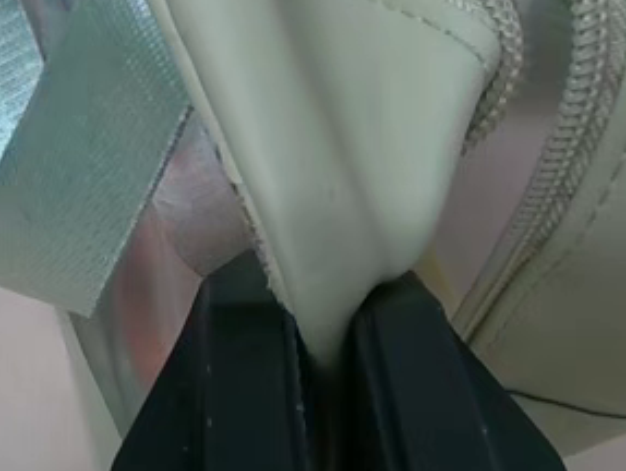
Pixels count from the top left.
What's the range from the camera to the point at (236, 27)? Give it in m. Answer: Along the camera's viewing axis, the point at (236, 27) is 0.076m out.
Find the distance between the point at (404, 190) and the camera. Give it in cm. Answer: Measured from the camera, the point at (404, 190) is 8.1cm away.
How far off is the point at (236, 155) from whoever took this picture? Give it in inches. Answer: The z-distance from the camera to the point at (236, 155) is 2.9in.
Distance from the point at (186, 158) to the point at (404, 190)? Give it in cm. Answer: A straight line from the point at (404, 190) to the point at (186, 158) would be 2.4cm long.
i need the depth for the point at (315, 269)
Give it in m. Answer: Measured from the camera, the point at (315, 269) is 0.075m away.
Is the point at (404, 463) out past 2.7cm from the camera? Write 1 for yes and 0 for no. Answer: 1
